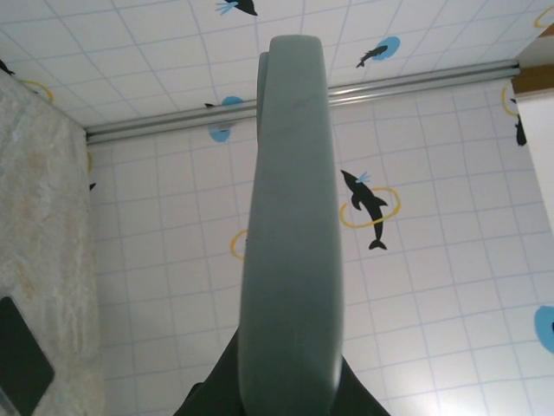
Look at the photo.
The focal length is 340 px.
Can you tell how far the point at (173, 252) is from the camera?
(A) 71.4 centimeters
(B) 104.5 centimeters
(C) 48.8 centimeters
A
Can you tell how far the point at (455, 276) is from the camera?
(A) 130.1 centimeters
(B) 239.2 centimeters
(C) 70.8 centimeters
C
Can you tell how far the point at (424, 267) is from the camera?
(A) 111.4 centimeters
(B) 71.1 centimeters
B
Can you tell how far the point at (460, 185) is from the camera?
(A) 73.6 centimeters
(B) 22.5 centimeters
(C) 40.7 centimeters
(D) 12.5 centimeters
A
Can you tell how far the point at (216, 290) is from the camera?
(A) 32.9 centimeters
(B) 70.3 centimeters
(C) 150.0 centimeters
B
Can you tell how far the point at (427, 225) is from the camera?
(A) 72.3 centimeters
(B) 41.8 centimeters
A
